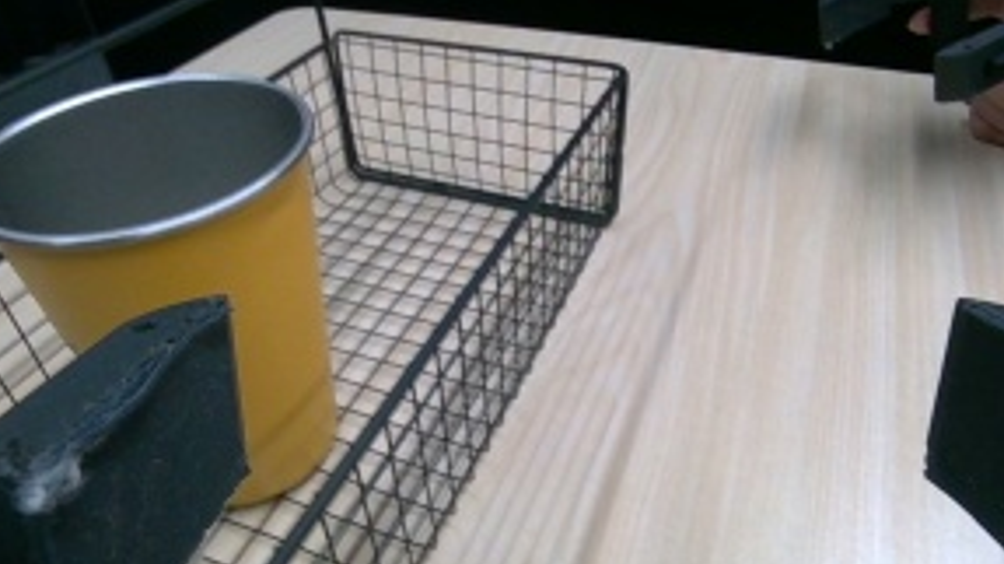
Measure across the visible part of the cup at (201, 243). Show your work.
Real span ≈ 11.6 cm
Edge pixels: (79, 97), (335, 403)
Span in the image = √((335 − 79)² + (403 − 97)²) = 399 px
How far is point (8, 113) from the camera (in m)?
2.006
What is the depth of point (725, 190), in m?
0.382
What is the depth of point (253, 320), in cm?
19.2
